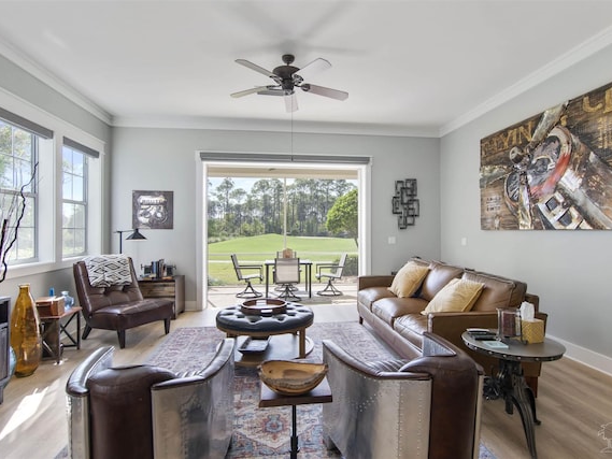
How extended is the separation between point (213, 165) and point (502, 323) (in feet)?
15.8

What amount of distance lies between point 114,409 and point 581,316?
379cm

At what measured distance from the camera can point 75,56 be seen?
3328 millimetres

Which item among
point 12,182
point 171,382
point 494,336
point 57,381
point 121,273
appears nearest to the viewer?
point 171,382

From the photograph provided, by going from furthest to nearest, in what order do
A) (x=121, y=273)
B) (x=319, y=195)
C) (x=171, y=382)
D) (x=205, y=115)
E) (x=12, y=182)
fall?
(x=319, y=195) → (x=205, y=115) → (x=121, y=273) → (x=12, y=182) → (x=171, y=382)

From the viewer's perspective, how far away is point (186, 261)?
526cm

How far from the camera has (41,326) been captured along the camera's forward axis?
3.24 meters

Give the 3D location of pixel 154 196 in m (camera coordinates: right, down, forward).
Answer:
(-2.31, -0.51, 5.21)

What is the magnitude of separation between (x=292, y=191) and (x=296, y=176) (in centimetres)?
33

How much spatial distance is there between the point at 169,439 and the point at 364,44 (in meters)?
3.22

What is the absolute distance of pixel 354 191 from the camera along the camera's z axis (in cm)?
727

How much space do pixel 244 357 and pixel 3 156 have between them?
9.95 ft

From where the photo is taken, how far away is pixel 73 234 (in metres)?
4.53

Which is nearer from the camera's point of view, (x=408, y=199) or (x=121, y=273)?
(x=121, y=273)

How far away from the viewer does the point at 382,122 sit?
17.3 ft

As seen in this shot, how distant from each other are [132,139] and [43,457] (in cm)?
438

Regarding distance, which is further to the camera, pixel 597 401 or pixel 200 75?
pixel 200 75

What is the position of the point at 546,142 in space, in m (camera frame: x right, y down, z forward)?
(2.47, -0.89, 3.40)

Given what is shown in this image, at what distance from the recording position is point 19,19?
2755 mm

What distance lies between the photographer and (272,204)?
23.3ft

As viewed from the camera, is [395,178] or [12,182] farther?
[395,178]

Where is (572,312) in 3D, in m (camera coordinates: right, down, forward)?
(2.59, 0.80, 3.20)

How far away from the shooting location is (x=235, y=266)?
6.03 meters
